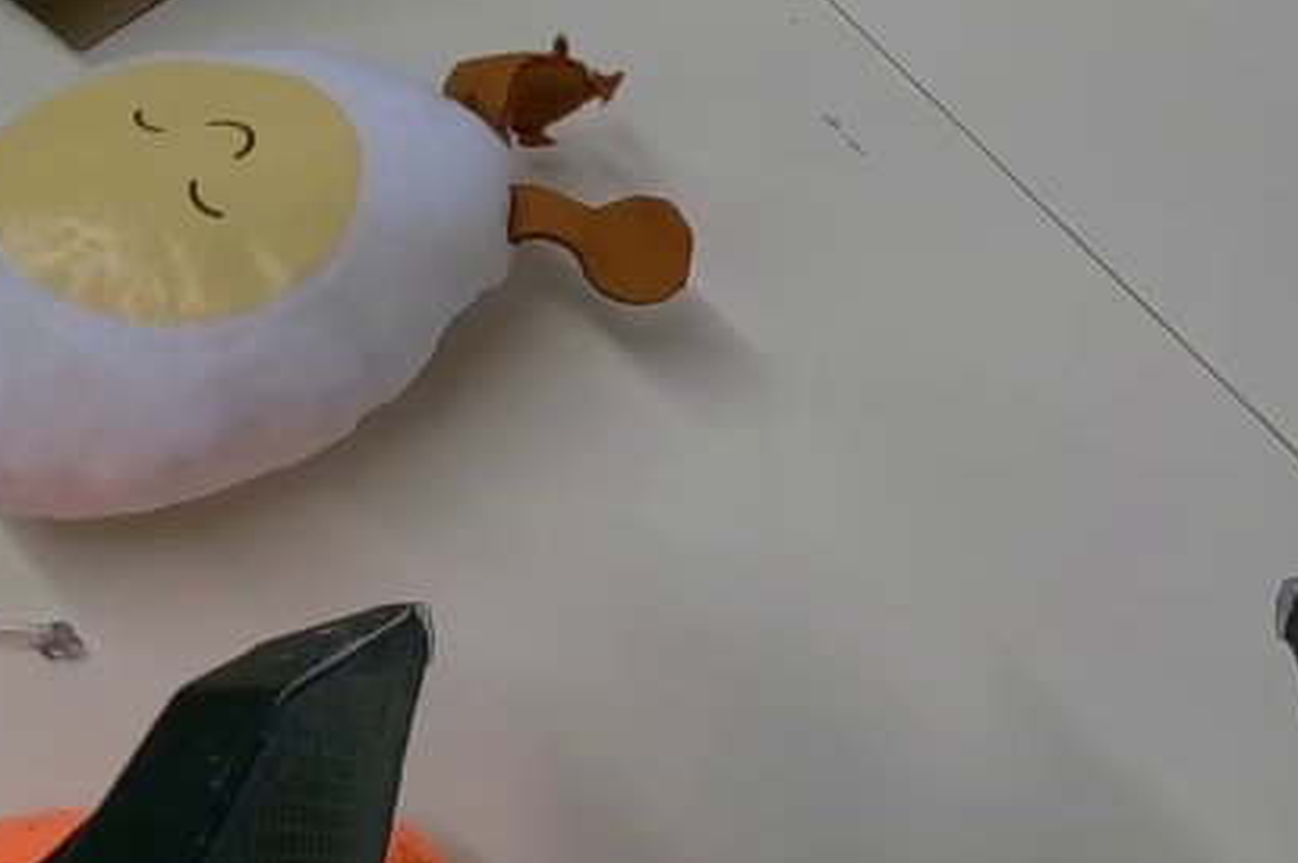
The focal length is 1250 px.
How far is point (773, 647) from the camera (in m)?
0.198
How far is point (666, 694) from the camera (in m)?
0.191
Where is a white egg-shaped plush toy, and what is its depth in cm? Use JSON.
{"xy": [133, 300], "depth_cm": 16.6}
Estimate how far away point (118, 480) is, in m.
0.170
